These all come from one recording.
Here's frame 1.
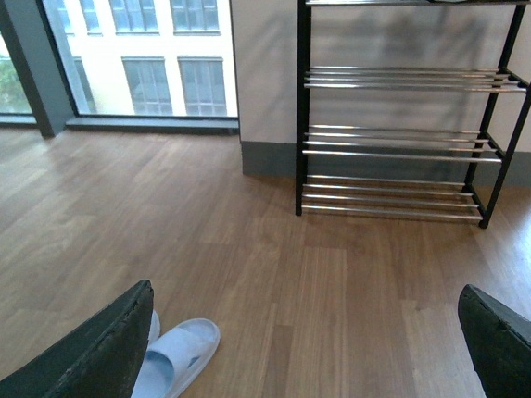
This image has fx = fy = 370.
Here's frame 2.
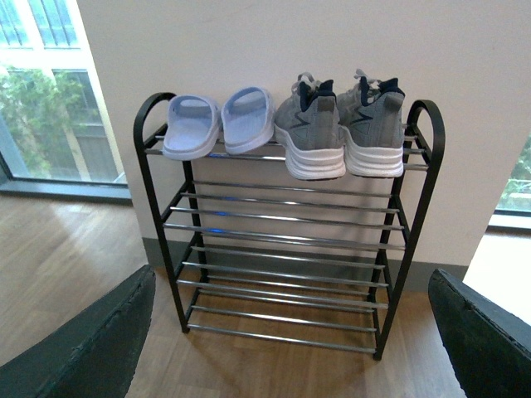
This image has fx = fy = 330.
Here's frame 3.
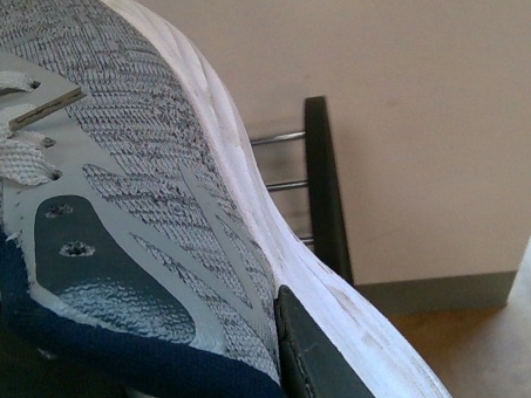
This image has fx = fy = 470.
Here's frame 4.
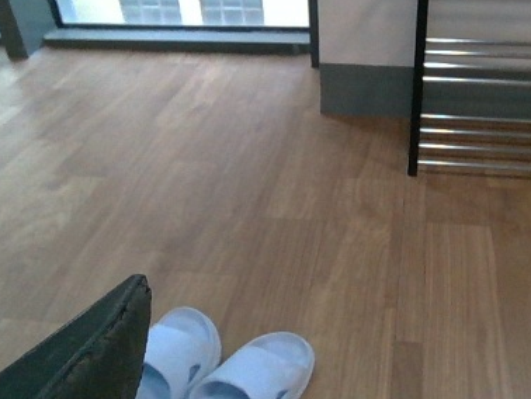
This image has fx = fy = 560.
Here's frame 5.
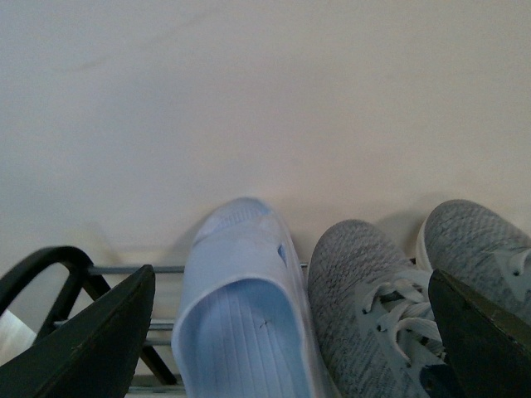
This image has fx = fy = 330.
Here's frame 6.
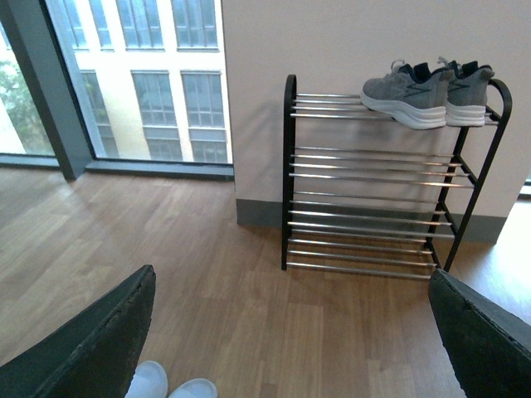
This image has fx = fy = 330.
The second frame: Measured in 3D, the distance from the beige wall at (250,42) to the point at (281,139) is 21.7 centimetres.
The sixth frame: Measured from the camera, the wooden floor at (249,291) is 93.1 centimetres away.
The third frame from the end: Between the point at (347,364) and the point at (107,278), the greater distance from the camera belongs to the point at (107,278).
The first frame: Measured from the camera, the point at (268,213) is 106.2 centimetres away.
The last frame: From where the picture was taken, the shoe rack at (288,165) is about 83.7 centimetres away.
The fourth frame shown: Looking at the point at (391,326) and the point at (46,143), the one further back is the point at (46,143).
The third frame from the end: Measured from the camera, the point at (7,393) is 7.8 centimetres away.
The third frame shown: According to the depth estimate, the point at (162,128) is 10.5 centimetres from the camera.
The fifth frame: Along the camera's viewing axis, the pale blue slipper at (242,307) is 25.0 centimetres out.
